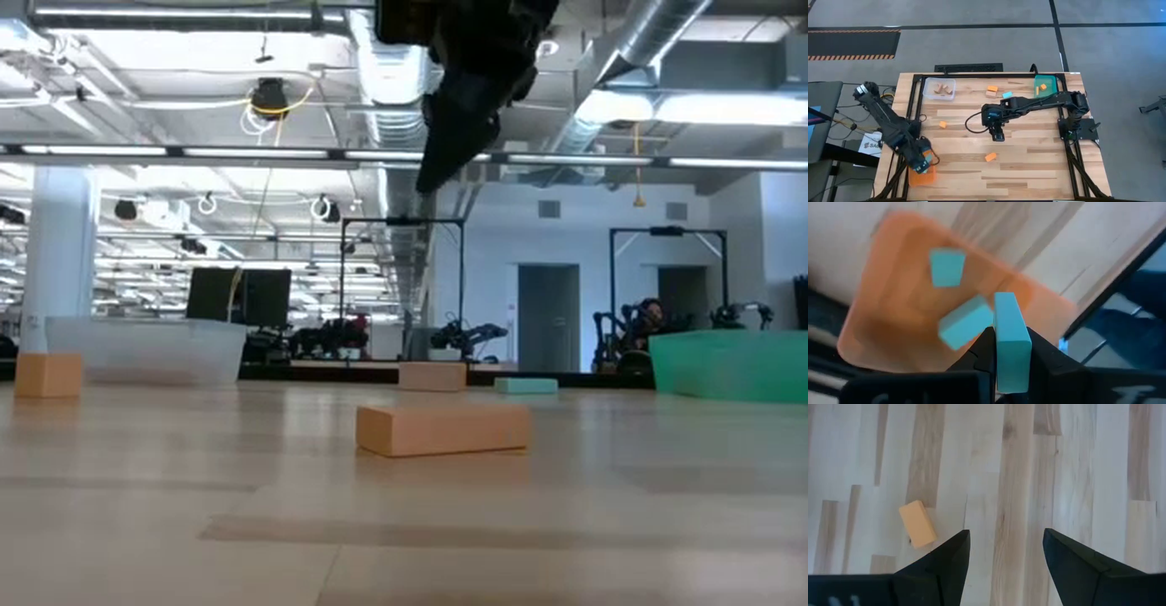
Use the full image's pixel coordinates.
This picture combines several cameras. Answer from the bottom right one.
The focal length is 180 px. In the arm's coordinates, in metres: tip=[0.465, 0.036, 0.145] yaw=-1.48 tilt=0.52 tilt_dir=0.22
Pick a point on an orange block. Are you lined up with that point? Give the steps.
Orange block: pixel (917, 523)
Going straight down, the gripper lands at: (1004, 535)
Offset right in the picture ≈ -0.119 m
Offset up in the picture ≈ 0.016 m
Picture right, in the arm's axes = (cos(yaw), sin(yaw)) = (cos(-1.48), sin(-1.48)) = (0.091, -0.996)
Picture up, in the arm's axes = (-sin(yaw), cos(yaw)) = (0.996, 0.091)
Move = offset right × picture right + offset up × picture up = -0.119 × (0.091, -0.996) + 0.016 × (0.996, 0.091) = (0.005, 0.120) m
Goal = tip + move = (0.465, 0.036) + (0.005, 0.120) = (0.470, 0.156) m
Length of the move = √(0.005² + 0.120²) = 0.120 m
Lined up (within 0.02 m)? 0.120 ≥ 0.02, so no
